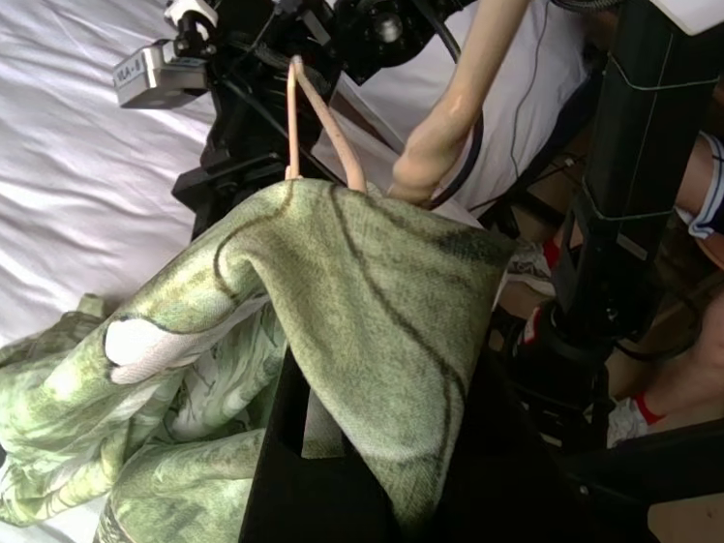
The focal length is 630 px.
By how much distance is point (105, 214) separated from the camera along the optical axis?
549 millimetres

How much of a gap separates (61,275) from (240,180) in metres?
0.217

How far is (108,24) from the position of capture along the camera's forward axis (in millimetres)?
707

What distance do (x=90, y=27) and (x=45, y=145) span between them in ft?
0.656

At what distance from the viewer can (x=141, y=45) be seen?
71.4 cm

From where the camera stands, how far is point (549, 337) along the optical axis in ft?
1.978

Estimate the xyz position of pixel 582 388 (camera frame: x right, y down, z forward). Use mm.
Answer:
(212, 114, 620)

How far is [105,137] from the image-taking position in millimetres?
605

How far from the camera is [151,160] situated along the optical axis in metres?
0.616

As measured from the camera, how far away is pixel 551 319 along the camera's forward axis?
599 millimetres

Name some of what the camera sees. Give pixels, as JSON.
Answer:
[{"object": "shirt", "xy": [364, 298]}]

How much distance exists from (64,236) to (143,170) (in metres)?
0.118

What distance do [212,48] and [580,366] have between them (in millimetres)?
440

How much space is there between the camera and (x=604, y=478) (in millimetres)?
307

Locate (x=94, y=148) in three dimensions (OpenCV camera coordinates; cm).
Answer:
(-26.1, -12.0, 59.1)
